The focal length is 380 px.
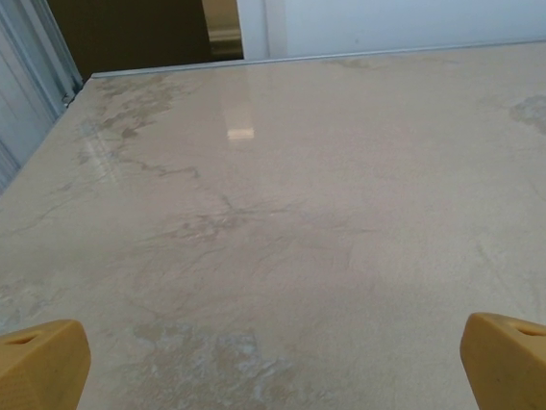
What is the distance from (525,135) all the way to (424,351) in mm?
224

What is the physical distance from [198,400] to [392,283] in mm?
126

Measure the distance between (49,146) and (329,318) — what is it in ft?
1.045

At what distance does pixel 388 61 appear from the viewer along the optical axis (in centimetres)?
43.2

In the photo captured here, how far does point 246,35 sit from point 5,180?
1.179ft

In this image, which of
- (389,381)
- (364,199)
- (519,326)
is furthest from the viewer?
(364,199)

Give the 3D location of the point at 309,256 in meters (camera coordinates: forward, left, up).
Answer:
(0.245, -0.023, -0.033)

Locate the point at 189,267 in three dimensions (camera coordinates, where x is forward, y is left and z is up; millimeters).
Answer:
(247, 55, -41)

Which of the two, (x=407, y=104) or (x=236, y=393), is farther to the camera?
(x=407, y=104)

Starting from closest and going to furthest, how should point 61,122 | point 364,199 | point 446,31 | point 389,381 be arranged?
point 389,381, point 364,199, point 61,122, point 446,31

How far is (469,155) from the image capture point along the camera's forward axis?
302mm

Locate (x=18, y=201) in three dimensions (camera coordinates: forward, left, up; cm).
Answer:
(30.9, 21.4, 0.3)

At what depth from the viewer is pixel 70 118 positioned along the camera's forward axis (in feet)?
1.314

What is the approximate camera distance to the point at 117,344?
0.699ft

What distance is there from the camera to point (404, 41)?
53.7 centimetres

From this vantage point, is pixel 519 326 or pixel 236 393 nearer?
pixel 519 326

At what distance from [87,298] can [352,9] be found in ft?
1.582

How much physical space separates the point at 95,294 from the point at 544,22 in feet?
2.105

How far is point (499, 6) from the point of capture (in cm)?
49.9

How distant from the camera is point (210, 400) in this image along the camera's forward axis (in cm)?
18.8

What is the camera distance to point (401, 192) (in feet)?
0.915

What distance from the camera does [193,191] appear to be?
30.0cm

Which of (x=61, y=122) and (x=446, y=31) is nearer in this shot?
(x=61, y=122)
